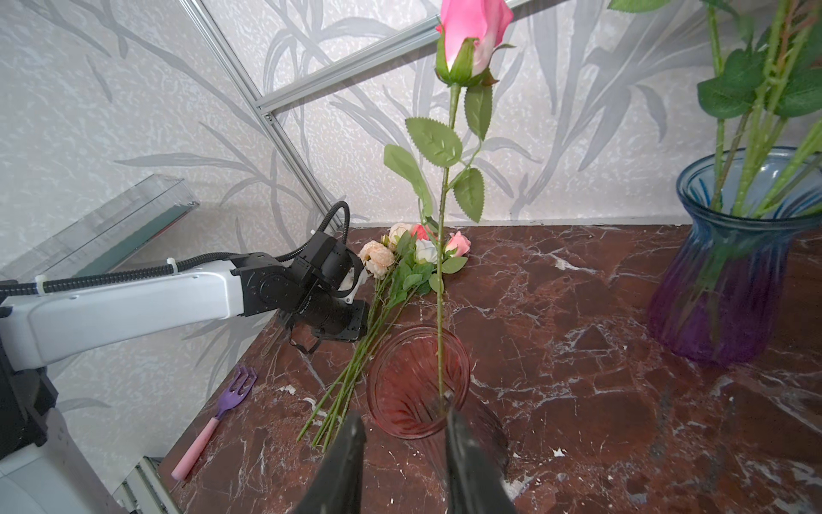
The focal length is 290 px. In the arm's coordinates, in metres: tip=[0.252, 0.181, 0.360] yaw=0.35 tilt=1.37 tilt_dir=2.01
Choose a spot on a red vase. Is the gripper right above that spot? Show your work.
Red vase: at (418, 382)
Spot straight below the gripper: below the picture
Gap right in the picture ≈ -0.057 m
Gap up in the picture ≈ 0.119 m
Picture right, in the arm's axes = (cos(yaw), sin(yaw)) = (cos(0.35), sin(0.35)) = (0.939, 0.343)
Picture up, in the arm's axes = (-sin(yaw), cos(yaw)) = (-0.343, 0.939)
Move = gap right × picture right + gap up × picture up = -0.057 × (0.939, 0.343) + 0.119 × (-0.343, 0.939) = (-0.094, 0.092) m
New position = tip + move = (0.252, 0.181) + (-0.094, 0.092) = (0.158, 0.273) m
Distance to move = √((-0.094)² + 0.092²) = 0.132 m
Lined up (within 0.02 m)? 0.132 ≥ 0.02, so no
